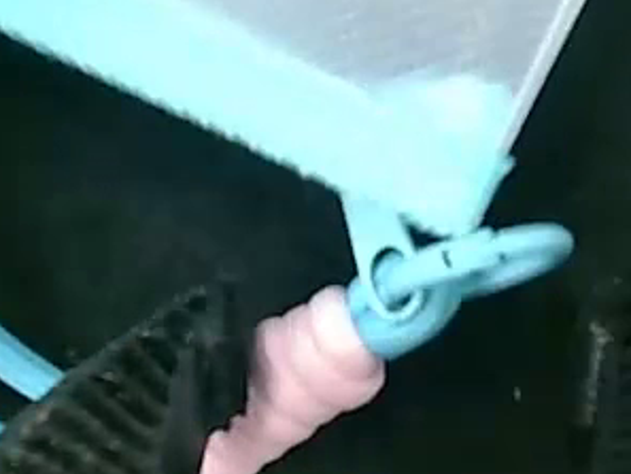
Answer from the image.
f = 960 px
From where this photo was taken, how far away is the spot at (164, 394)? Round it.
Depth: 11 centimeters.

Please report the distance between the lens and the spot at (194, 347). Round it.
It's 12 centimeters away.

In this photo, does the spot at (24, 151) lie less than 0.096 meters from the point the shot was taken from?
No.

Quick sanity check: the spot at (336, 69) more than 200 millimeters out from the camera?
No.

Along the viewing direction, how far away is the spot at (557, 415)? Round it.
14 centimeters or so.

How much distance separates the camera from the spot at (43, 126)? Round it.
Maybe 14 centimeters.

